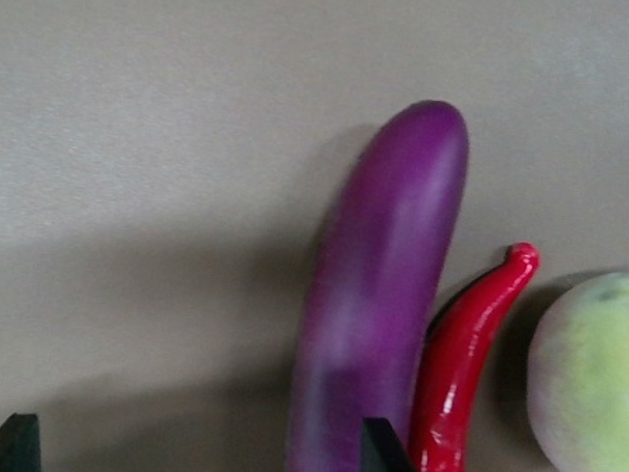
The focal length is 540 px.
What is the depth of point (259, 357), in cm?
19.6
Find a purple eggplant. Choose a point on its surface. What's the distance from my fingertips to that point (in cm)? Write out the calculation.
Where the fingertips would meet: at (201, 427), depth ≈ 16.4 cm
Purple eggplant: at (385, 244), depth ≈ 15.9 cm
Forward = object depth − fingertip depth = 15.9 − 16.4 = -0.5 cm
Right of the fingertips ≈ 5.4 cm
Down from the fingertips ≈ -5.6 cm
Straight-line distance = √(forward² + right² + down²) = √((-0.5)² + 5.4² + (-5.6)²) = 7.8 cm
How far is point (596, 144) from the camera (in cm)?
20.9
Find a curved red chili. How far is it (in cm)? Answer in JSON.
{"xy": [460, 342], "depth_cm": 18.7}
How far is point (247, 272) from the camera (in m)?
0.195
